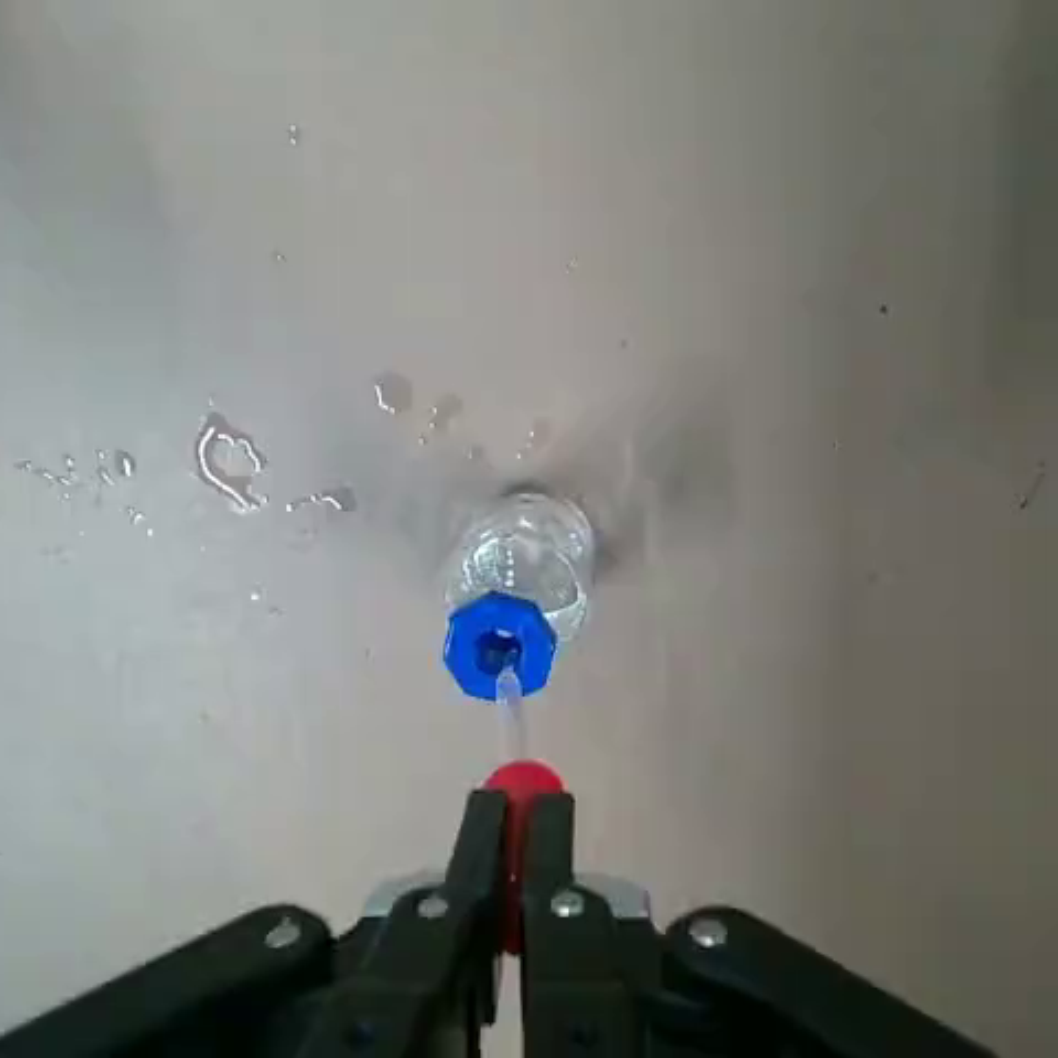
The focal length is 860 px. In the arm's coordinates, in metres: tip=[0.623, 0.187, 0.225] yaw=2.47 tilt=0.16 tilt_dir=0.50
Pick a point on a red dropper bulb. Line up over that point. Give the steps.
Red dropper bulb: at (516, 779)
Going straight down, the gripper lands at: (577, 568)
Offset right in the image ≈ -0.002 m
Offset up in the image ≈ 0.009 m (measured in the arm's xy plane; from this camera angle, the point appears below the landing spot)
Image right, in the arm's axes = (cos(yaw), sin(yaw)) = (cos(2.47), sin(2.47)) = (-0.783, 0.622)
Image up, in the arm's axes = (-sin(yaw), cos(yaw)) = (-0.622, -0.783)
Move = offset right × image right + offset up × image up = -0.002 × (-0.783, 0.622) + 0.009 × (-0.622, -0.783) = (-0.004, -0.008) m
New position = tip + move = (0.623, 0.187) + (-0.004, -0.008) = (0.619, 0.179) m
Length of the move = √((-0.004)² + (-0.008)²) = 0.009 m
Lined up already (within 0.02 m)? 0.009 < 0.02, so yes
